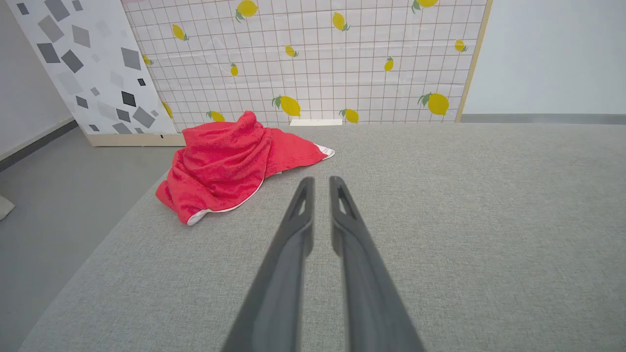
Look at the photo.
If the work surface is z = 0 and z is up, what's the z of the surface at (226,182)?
Around 25 millimeters.
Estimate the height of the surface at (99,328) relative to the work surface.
Around 0 millimeters.
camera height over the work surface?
Around 234 millimeters.
